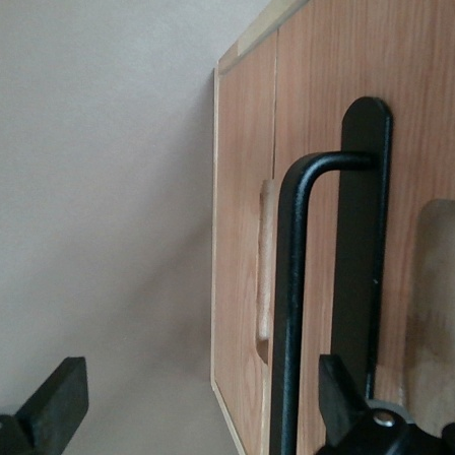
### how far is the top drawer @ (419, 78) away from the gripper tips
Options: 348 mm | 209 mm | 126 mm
126 mm

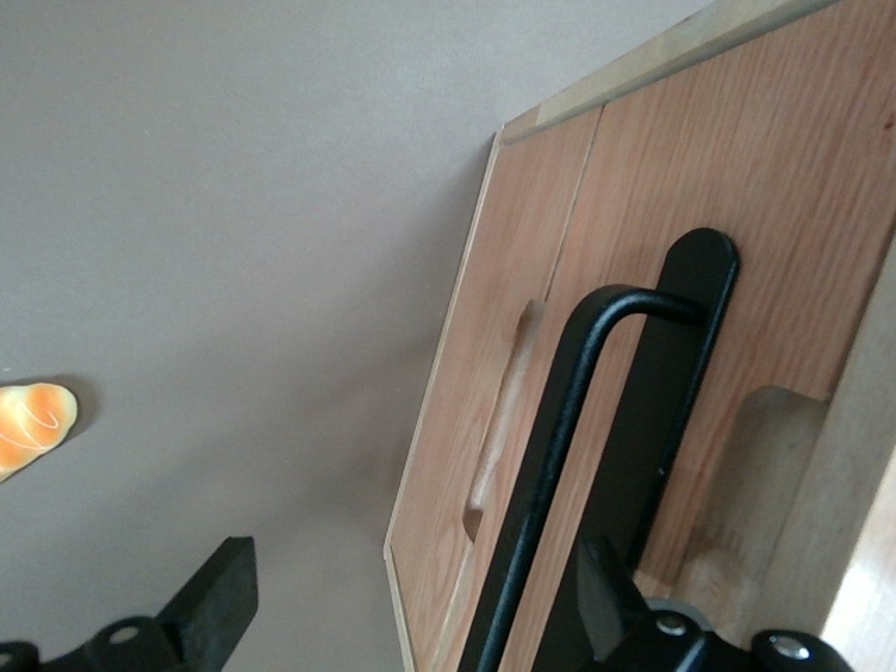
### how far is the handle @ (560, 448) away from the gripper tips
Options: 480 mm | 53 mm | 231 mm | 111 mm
53 mm

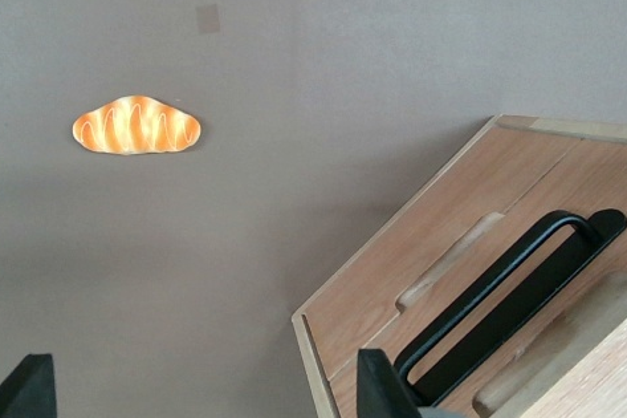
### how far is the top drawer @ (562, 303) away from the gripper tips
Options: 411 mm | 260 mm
260 mm

